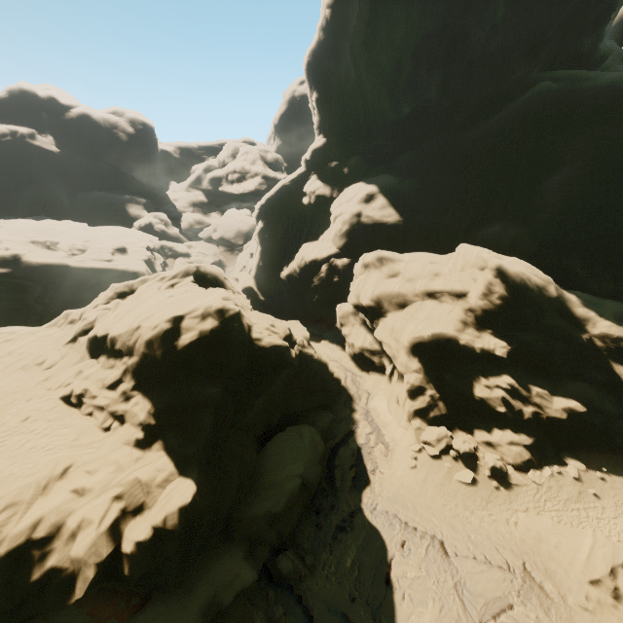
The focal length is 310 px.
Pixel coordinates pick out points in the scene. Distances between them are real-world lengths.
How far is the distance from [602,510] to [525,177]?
29.4 meters

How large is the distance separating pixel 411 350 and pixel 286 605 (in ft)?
49.1

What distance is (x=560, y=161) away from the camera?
2975cm

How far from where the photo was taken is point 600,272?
26500mm

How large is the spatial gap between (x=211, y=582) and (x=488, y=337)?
20.1 metres

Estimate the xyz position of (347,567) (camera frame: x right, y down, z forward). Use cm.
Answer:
(155, 1118, 1362)

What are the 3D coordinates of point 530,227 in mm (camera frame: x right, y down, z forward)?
(20839, -8029, 29703)

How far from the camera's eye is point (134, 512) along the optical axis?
11141 millimetres

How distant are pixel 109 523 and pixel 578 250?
36.2m

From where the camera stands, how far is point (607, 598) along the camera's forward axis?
11742mm

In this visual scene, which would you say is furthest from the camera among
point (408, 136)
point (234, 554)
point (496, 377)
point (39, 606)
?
point (408, 136)

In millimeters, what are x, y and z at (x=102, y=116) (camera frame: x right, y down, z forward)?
(-53583, -50086, 79938)

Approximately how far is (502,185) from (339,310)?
844 inches

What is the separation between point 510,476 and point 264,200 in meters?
41.9

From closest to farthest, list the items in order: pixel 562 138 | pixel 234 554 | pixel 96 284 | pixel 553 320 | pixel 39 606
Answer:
1. pixel 39 606
2. pixel 234 554
3. pixel 553 320
4. pixel 562 138
5. pixel 96 284

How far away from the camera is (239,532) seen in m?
14.0

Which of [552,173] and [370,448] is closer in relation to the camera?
[370,448]

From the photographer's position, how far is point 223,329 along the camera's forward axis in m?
13.7

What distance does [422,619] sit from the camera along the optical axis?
11758 mm

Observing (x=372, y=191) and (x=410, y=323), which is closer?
(x=410, y=323)

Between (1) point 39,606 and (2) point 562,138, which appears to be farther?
(2) point 562,138

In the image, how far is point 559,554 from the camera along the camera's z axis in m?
13.1

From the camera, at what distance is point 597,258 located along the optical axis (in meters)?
27.0
